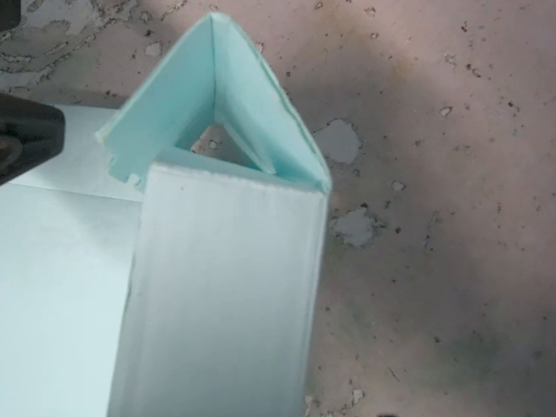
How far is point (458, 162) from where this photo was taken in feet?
0.65

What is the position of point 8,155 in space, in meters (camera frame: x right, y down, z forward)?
(-0.075, -0.014, 0.116)

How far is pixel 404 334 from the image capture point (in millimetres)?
194

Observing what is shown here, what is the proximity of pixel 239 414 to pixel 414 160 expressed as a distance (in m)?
0.14

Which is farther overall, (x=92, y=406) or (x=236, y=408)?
(x=92, y=406)

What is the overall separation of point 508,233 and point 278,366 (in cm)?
13.9

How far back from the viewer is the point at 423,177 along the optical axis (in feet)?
0.65

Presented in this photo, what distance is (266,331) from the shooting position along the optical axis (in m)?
0.09

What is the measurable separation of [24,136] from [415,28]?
166 millimetres

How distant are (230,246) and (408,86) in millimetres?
138

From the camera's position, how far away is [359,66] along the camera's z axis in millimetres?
203

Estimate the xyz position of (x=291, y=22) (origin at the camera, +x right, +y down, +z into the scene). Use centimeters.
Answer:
(0.6, -8.0, 20.5)

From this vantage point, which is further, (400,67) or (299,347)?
(400,67)

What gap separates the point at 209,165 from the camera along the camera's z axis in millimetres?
96

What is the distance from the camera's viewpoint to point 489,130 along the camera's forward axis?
19.9cm

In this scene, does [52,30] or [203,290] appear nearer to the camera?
[203,290]

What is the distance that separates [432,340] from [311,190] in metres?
0.12

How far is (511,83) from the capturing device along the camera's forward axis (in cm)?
20.0

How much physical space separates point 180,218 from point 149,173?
0.01 m

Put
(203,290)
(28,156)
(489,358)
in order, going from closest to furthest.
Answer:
(203,290) → (28,156) → (489,358)

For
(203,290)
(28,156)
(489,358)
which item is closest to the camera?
(203,290)

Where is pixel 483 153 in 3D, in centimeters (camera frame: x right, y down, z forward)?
(8.4, -2.2, 19.8)

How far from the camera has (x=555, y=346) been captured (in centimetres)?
19.2
